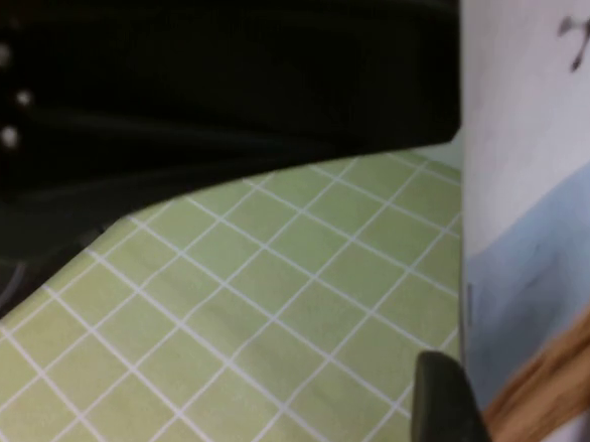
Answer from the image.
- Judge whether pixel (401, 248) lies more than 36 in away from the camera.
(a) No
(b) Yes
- a
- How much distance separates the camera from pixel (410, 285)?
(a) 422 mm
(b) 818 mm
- a
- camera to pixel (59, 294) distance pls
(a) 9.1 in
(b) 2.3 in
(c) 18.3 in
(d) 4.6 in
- c
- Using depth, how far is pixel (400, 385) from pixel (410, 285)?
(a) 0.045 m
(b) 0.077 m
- b
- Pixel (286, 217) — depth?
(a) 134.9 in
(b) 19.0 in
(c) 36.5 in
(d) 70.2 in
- b
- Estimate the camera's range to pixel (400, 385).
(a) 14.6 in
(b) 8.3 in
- a
